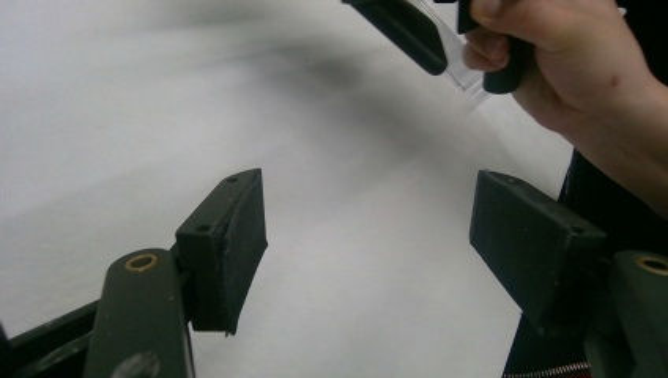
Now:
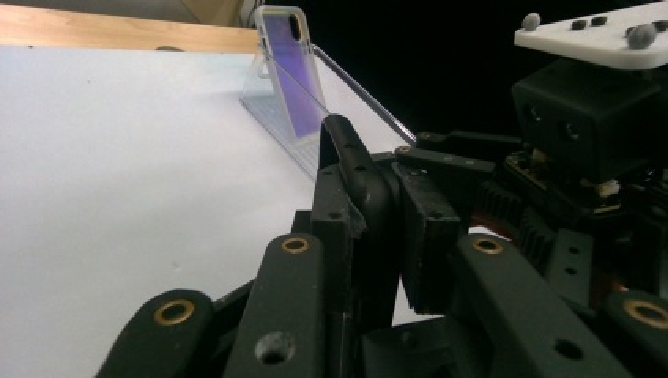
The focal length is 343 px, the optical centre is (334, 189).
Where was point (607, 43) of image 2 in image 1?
out of view
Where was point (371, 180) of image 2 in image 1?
moved
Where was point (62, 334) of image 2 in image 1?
[246, 92]
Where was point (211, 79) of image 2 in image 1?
out of view
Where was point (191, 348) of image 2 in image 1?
on the gripper
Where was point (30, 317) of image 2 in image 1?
[220, 75]
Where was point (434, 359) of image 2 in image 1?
on the gripper
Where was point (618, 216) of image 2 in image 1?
out of view
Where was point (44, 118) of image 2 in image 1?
out of view
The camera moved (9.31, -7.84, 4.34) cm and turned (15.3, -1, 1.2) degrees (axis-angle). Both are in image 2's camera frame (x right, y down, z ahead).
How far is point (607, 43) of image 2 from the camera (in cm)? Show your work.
Same point in image 1: out of view, so can't triangulate
Depth by eye ≈ 10.0 cm
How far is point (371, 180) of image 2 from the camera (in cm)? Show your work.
Same point in image 1: it moved, so can't triangulate
Depth by eye ≈ 9.8 cm
